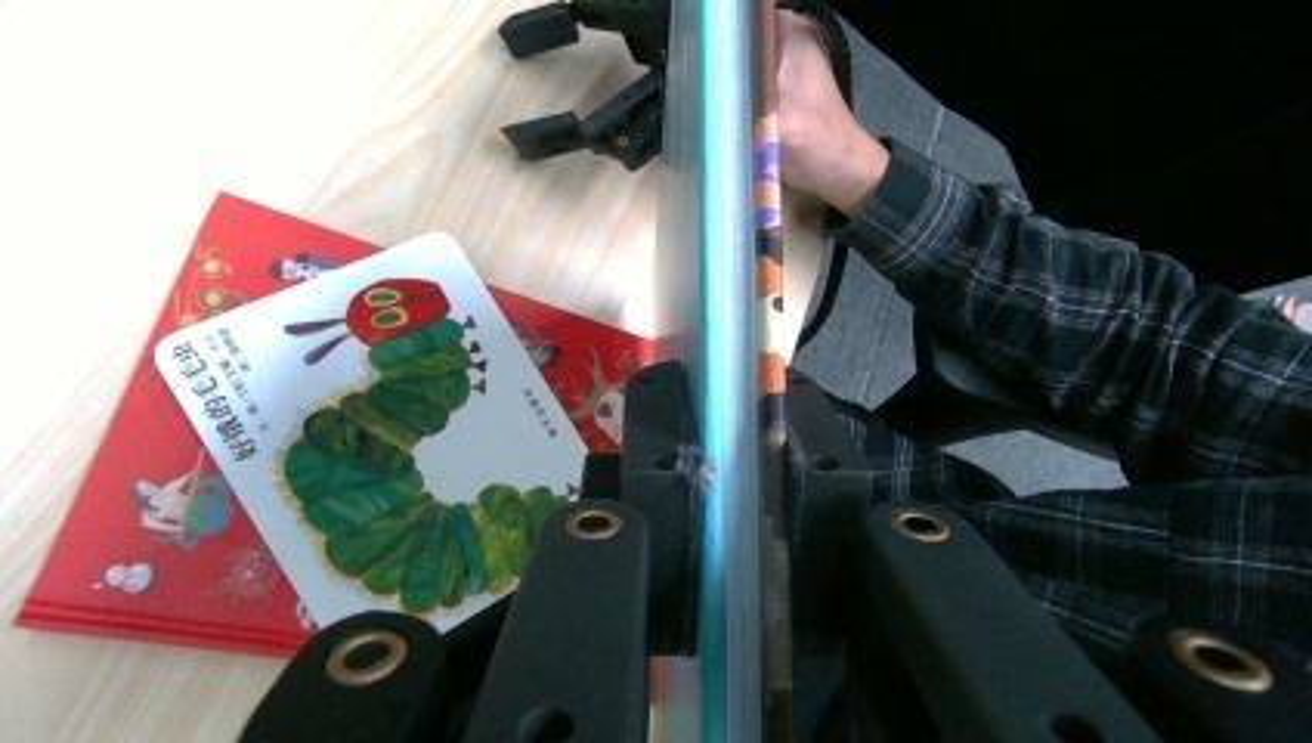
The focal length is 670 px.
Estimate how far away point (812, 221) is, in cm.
44.9
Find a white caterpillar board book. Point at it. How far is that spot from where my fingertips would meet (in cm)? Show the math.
Where the fingertips would meet: pixel (713, 416), depth ≈ 11.4 cm
White caterpillar board book: pixel (388, 450), depth ≈ 27.3 cm
Forward = object depth − fingertip depth = 27.3 − 11.4 = 15.9 cm
Right of the fingertips ≈ -11.8 cm
Down from the fingertips ≈ 2.4 cm
Distance = √(forward² + right² + down²) = √(15.9² + (-11.8)² + 2.4²) = 19.9 cm
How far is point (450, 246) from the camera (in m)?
0.312
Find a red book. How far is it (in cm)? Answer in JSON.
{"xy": [122, 524], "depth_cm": 24.0}
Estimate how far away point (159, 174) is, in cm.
28.5
